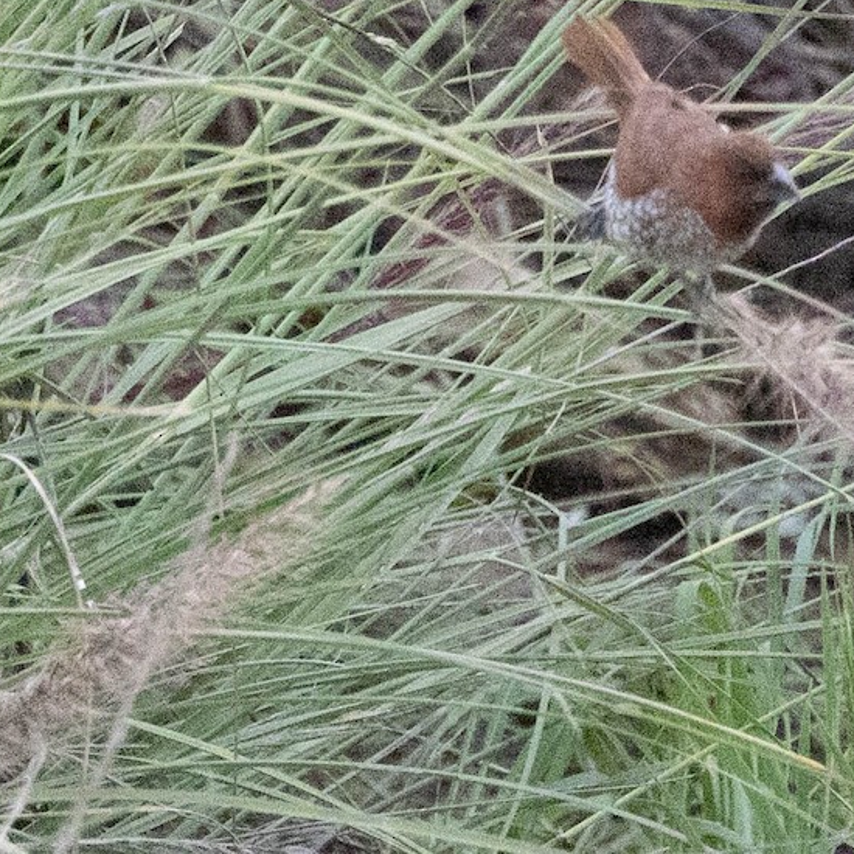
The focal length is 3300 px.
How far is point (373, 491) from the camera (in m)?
1.249
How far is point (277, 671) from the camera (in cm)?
121.5
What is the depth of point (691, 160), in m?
1.191
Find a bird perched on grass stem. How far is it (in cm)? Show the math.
Location: (673, 165)
Opposite edges: (572, 22), (736, 256)
Apparent span = sqrt((736 - 572)^2 + (256 - 22)^2) = 286 px
True span: about 10.4 cm
Distance from the camera = focal length * true span / apparent span = 3300 * 10.4 / 286 = 120.0 cm
